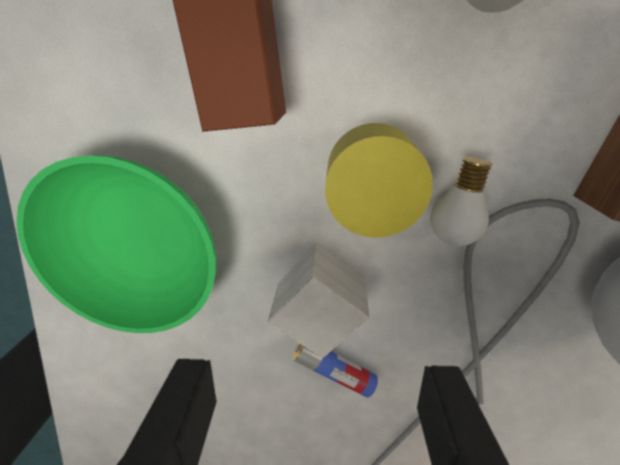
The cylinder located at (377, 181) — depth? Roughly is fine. Somewhere near 14 centimetres.
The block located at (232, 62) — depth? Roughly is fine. Somewhere near 13 centimetres.
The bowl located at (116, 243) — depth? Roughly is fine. Somewhere near 19 centimetres.
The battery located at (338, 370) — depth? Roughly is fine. Somewhere near 21 centimetres.
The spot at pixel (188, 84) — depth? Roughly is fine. Somewhere near 16 centimetres.
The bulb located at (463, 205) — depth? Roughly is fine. Somewhere near 15 centimetres.
